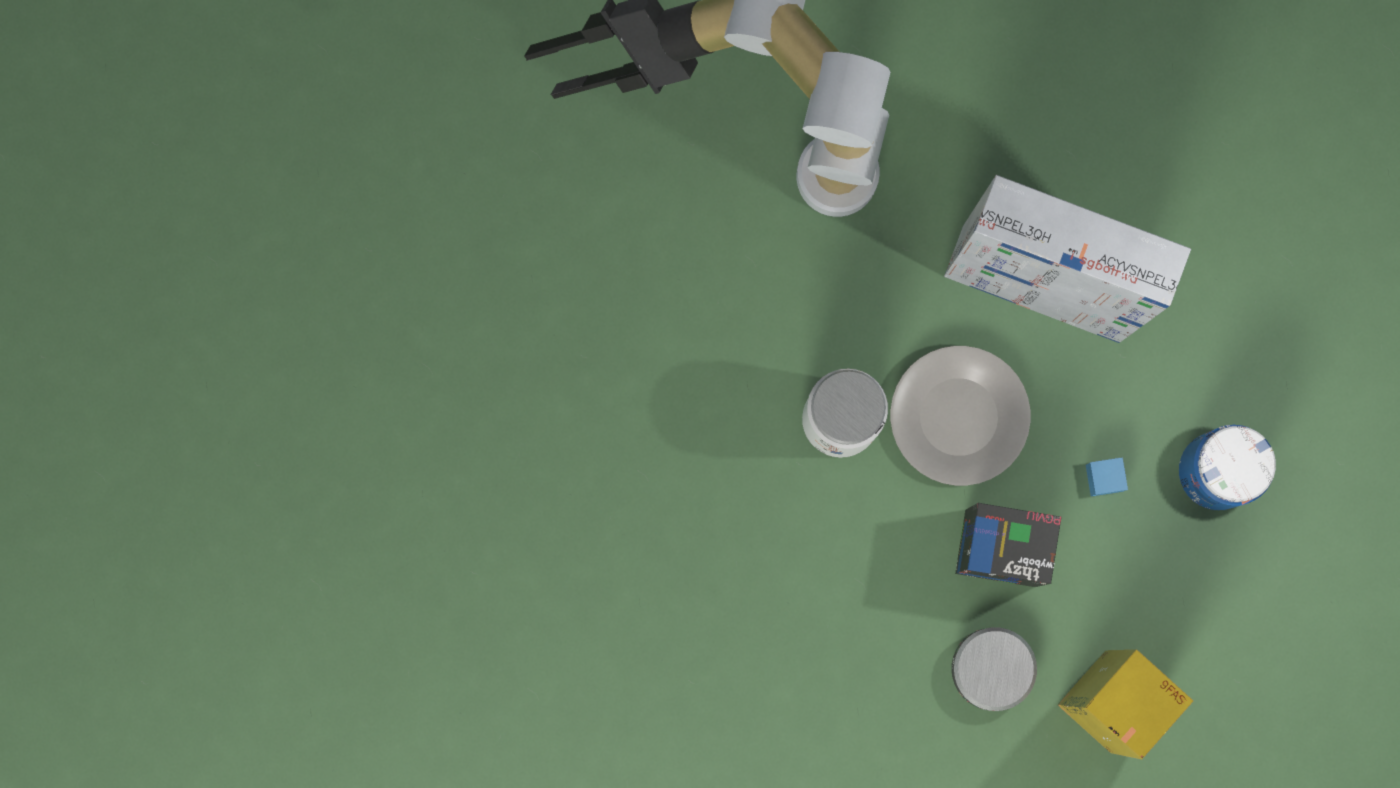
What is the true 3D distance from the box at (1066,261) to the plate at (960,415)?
0.32 m or so.
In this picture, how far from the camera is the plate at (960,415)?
Estimated at 2.77 m.
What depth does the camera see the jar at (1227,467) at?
The depth is 2.67 m.
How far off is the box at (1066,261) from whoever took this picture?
Looks like 2.50 m.
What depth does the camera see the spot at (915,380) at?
Close to 2.77 m.
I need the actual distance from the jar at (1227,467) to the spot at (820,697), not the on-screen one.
Around 0.48 m, point to point.
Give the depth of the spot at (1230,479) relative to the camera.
I'd say 2.66 m.
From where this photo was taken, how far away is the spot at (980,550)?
It's about 2.64 m away.
